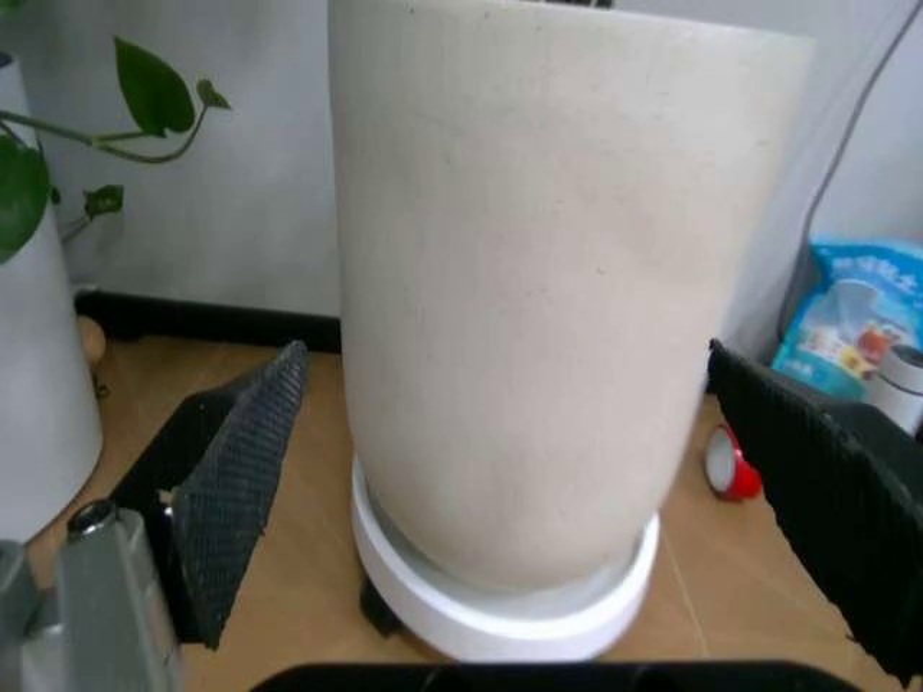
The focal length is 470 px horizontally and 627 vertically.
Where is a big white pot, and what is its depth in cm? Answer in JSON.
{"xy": [555, 290], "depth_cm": 30.6}
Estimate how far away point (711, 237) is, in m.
0.31
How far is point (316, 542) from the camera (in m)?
0.63
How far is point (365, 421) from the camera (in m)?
0.45
